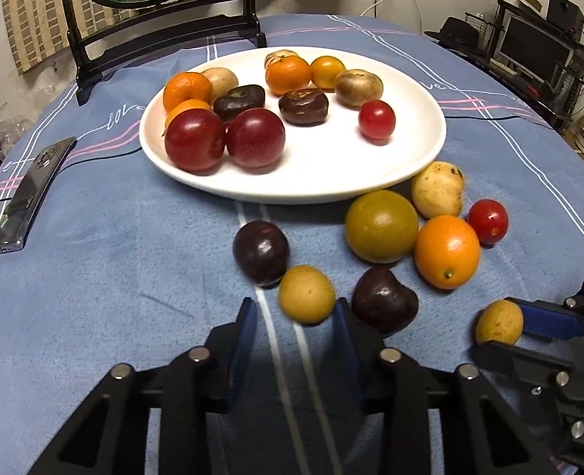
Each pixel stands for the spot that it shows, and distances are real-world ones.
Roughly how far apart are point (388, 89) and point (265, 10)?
1.00 metres

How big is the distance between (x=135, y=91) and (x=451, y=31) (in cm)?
131.9

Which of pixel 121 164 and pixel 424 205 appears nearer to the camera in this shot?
pixel 424 205

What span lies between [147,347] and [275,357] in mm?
66

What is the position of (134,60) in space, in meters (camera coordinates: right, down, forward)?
(-0.318, -0.355, 0.378)

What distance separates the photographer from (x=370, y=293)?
0.11 meters

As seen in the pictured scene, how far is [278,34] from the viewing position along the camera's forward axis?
1.353 feet

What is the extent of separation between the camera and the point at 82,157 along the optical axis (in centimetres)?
20.6

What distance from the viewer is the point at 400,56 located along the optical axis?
337 mm

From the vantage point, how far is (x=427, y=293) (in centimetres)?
12.9

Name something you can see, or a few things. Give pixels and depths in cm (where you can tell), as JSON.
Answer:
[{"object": "small yellow fruit", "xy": [306, 294], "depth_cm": 11.1}, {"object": "green-yellow fruit", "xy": [381, 226], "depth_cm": 12.0}, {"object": "dark plum", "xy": [261, 253], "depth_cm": 12.2}, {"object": "black framed stand", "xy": [163, 26]}, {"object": "white plate", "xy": [419, 156]}, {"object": "cherry tomato", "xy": [488, 221], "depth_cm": 13.2}]

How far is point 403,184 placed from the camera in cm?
17.3

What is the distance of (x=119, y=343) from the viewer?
0.11 metres

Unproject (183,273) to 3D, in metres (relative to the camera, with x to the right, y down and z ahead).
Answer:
(-0.059, 0.020, 0.136)

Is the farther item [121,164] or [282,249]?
[121,164]

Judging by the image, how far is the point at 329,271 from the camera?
0.14 meters

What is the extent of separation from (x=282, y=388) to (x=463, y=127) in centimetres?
29.0
